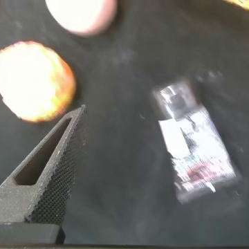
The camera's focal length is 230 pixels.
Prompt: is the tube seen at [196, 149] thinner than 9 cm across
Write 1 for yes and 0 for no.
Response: 1

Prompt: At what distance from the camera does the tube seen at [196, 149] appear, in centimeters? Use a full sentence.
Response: The distance between the lens and the tube seen at [196, 149] is 22.6 cm.

